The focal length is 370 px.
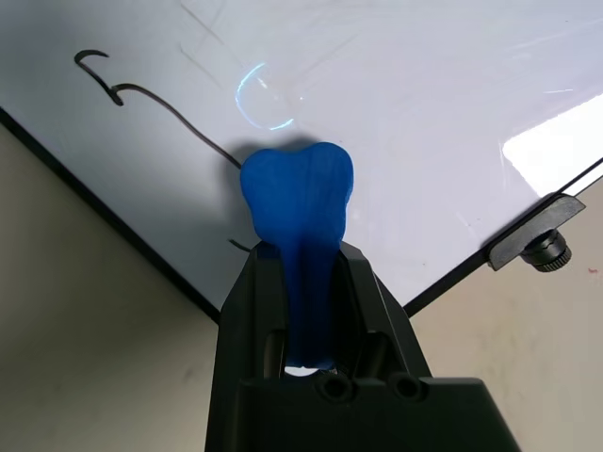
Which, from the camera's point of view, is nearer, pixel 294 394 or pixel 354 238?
pixel 294 394

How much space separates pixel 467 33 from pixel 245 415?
0.12 meters

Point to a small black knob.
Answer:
(545, 247)

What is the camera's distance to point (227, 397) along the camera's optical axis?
0.238 feet

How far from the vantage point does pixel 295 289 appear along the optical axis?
0.380 ft

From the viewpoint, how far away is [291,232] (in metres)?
0.12

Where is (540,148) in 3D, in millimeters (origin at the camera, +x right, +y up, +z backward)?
(84, 27, -127)

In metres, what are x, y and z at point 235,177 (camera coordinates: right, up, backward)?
(-0.023, 0.018, -0.140)

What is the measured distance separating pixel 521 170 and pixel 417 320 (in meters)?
0.09

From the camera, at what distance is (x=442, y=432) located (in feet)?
0.20

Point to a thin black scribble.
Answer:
(177, 114)

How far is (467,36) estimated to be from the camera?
117mm

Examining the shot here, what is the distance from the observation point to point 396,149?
132 mm

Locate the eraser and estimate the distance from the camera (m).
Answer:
(297,201), 0.122 m

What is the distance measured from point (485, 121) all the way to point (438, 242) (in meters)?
0.05

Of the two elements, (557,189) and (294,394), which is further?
(557,189)

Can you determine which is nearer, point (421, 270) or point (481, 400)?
point (481, 400)

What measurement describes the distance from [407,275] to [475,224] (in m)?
0.03

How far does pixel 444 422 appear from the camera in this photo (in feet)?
0.20

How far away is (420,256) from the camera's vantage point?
146 mm
